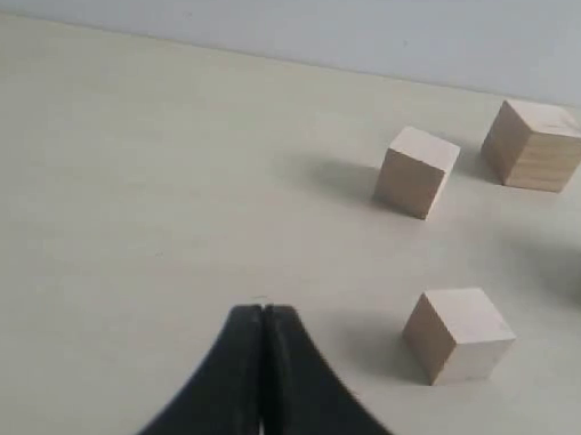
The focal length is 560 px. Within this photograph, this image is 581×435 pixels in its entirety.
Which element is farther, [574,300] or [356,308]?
[574,300]

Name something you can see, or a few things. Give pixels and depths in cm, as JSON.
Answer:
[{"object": "smallest cube", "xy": [459, 335], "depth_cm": 31.7}]

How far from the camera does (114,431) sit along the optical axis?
0.274 metres

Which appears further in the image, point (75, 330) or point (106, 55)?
point (106, 55)

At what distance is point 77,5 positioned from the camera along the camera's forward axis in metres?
0.612

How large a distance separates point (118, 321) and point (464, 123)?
0.447 metres

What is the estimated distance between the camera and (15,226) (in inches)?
14.38

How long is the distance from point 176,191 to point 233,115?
0.140m

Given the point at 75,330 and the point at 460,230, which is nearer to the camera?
the point at 75,330

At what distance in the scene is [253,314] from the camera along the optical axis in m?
0.110

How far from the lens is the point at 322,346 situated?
34.0cm

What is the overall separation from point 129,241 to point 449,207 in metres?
0.268

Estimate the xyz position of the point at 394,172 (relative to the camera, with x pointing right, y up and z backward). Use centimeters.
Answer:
(8.3, 3.6, -45.4)

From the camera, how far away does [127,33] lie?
0.636m

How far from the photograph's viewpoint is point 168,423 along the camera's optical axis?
74 mm

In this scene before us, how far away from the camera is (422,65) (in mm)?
680

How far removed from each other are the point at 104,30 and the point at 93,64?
91 mm

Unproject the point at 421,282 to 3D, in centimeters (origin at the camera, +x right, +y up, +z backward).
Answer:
(9.2, -4.6, -40.3)
